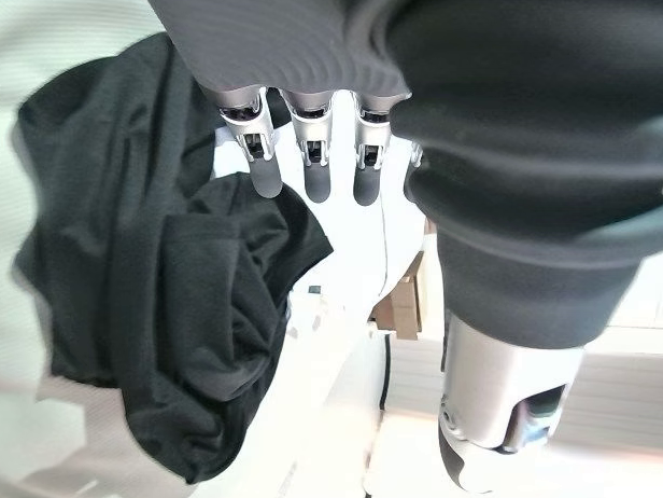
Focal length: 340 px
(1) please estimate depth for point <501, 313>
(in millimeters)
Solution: 53 millimeters, roughly.
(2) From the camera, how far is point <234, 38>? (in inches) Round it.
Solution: Estimated at 3 inches.
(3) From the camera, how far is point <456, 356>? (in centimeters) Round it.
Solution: 6 centimeters, roughly.
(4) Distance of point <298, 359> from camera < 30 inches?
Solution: Yes.
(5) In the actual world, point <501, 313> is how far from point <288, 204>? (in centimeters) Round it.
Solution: That's roughly 36 centimeters.
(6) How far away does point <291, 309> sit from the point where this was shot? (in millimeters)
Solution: Estimated at 478 millimeters.
